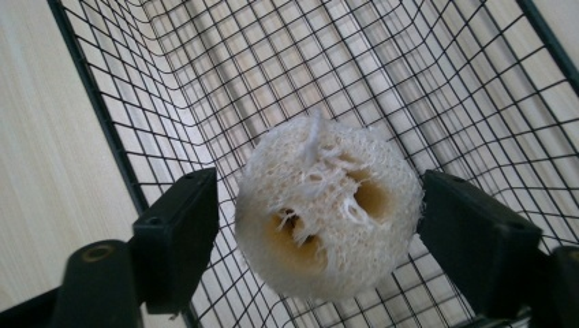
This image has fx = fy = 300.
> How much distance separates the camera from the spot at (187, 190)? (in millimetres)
Its depth is about 80 mm.
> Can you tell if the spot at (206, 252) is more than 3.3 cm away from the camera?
Yes
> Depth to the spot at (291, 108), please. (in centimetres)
Its depth is about 18.0 cm.
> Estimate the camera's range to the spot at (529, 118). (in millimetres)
The camera is 159 mm from the spot at (529, 118).
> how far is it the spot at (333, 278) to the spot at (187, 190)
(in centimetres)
It's about 4.6 cm.
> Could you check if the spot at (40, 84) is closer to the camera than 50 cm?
Yes
